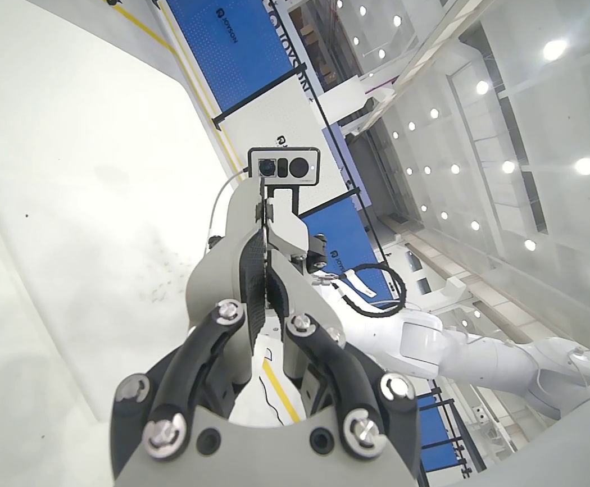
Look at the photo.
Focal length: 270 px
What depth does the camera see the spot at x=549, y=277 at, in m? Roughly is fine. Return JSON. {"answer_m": 5.4}
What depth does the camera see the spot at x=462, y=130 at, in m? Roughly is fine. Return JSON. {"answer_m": 6.0}
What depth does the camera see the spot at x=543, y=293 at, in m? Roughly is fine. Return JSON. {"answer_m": 5.2}
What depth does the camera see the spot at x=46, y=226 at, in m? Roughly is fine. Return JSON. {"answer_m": 0.2}
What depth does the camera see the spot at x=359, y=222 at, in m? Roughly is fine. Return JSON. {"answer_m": 3.2}
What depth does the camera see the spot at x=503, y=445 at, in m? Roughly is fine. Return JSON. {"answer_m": 3.9}
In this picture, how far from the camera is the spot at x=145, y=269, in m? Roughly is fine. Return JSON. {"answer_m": 0.3}
